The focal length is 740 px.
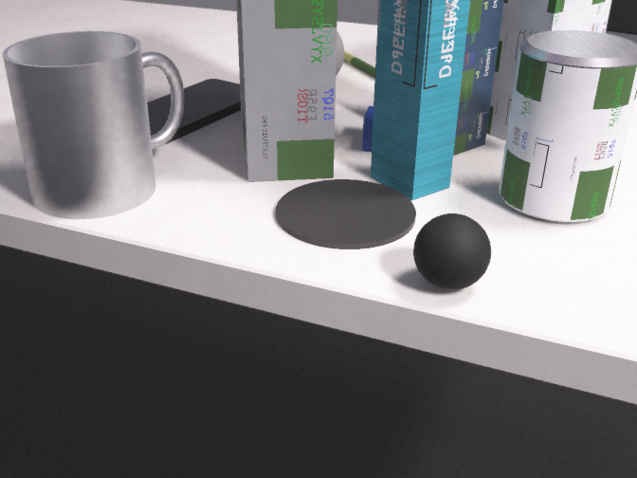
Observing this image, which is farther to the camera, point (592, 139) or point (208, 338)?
point (208, 338)

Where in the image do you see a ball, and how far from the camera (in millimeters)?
[452,251], 396 millimeters

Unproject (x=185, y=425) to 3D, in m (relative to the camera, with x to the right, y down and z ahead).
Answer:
(-0.257, 0.360, 1.425)

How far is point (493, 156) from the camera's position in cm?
58.7

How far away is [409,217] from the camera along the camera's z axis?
19.25 inches

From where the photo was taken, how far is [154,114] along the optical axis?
25.25 inches

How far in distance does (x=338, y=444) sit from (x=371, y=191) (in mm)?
962

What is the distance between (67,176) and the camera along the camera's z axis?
47.5 centimetres

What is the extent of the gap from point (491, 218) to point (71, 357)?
1.31m

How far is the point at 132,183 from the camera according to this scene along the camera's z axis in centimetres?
49.6

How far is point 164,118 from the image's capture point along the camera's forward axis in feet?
2.08

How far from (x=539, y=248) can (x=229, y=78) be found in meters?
0.41

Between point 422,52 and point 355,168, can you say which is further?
point 355,168

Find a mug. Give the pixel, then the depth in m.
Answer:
(87, 120), 0.459 m

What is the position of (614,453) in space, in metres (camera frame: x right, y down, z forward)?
(0.545, 0.395, 1.382)

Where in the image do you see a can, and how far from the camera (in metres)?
(569,124), 0.455 metres

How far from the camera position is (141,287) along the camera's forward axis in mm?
1838

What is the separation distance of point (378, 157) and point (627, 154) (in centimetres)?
21.0

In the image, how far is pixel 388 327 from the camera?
421mm

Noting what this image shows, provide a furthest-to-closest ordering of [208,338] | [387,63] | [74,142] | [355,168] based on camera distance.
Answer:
[208,338] > [355,168] > [387,63] > [74,142]

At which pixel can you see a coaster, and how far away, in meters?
(345, 214), 0.492 meters
